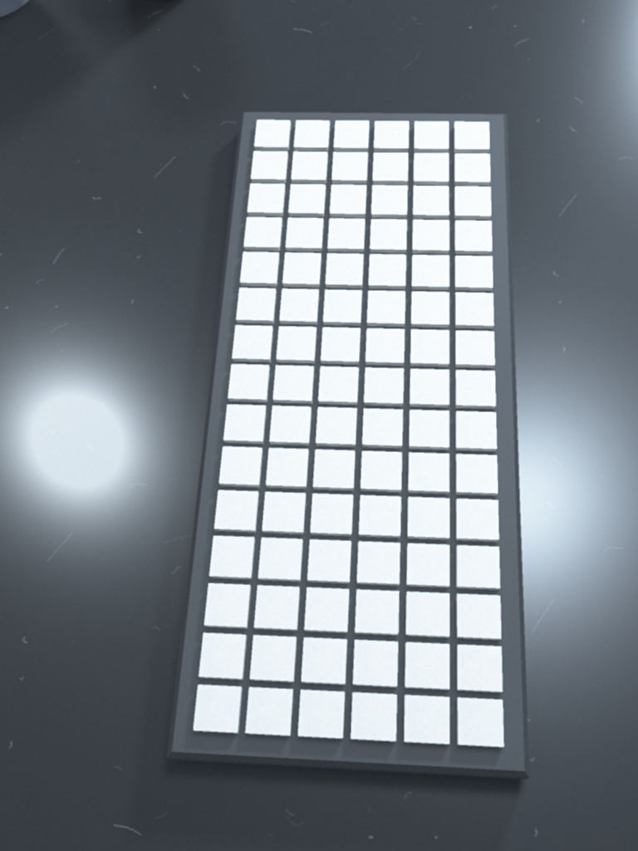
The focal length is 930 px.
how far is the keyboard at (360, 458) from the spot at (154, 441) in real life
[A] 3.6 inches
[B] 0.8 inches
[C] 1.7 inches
A
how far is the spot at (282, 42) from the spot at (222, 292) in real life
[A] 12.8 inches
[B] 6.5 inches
B
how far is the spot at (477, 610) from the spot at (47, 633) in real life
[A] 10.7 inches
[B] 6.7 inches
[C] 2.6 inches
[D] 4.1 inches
B
